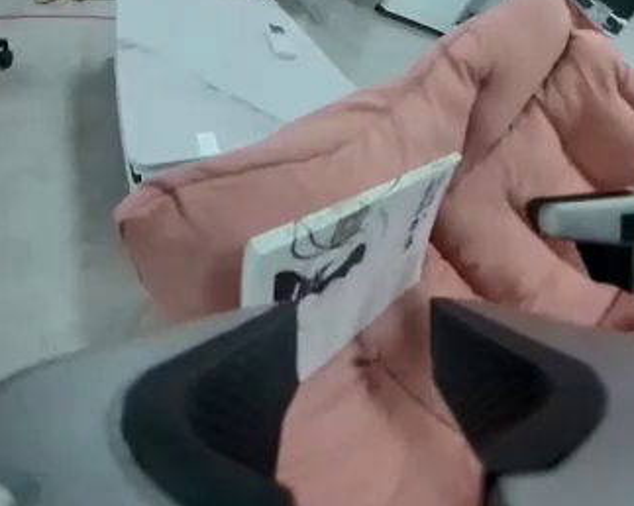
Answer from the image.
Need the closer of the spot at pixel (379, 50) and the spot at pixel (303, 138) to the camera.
spot at pixel (303, 138)
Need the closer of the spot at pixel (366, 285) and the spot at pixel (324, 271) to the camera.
spot at pixel (324, 271)
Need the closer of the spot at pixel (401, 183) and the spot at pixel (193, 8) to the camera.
spot at pixel (401, 183)
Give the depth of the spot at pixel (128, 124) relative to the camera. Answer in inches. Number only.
13.8
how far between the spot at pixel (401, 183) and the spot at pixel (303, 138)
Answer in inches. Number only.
3.2
